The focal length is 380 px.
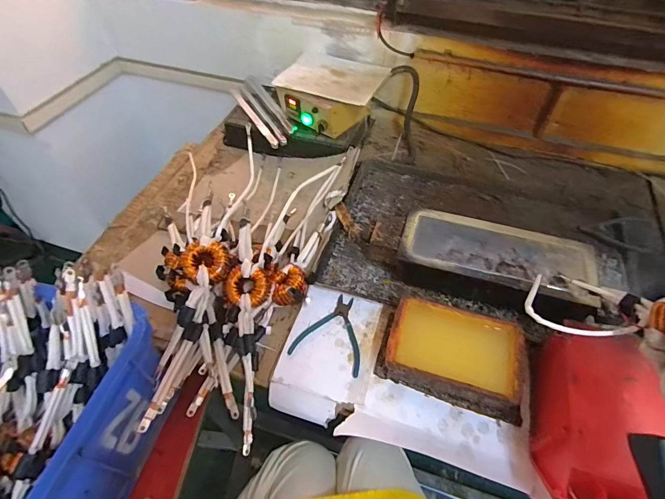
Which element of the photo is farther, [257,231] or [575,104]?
[575,104]

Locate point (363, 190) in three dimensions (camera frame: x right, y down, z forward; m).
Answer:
(0.078, -0.141, 0.910)

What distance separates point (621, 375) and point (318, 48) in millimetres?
1028

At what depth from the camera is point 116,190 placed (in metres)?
1.544

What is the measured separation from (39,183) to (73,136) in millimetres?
249

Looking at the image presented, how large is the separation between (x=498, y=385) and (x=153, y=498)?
1.782 ft

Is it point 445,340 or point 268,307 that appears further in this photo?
point 268,307

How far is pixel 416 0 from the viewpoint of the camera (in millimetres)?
903

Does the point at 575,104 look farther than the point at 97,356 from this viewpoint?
Yes

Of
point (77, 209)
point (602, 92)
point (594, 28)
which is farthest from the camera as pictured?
point (77, 209)

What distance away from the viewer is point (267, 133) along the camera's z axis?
985mm

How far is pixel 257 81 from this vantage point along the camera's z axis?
1168 mm

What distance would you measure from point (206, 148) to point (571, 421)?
1004 mm

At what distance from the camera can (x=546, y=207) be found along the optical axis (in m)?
0.897

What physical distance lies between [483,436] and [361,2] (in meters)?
1.063

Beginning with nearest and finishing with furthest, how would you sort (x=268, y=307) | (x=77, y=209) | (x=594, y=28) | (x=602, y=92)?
(x=268, y=307) → (x=594, y=28) → (x=602, y=92) → (x=77, y=209)

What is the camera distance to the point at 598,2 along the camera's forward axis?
782 millimetres

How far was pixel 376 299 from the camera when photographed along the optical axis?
709 millimetres

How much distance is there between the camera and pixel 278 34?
1.088 meters

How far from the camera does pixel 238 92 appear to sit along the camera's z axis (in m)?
1.125

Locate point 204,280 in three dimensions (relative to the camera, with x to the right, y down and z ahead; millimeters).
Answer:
(-214, 53, 654)

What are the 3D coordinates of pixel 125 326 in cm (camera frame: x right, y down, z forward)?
(-29.7, 11.1, 56.8)

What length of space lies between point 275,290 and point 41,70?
1.185m
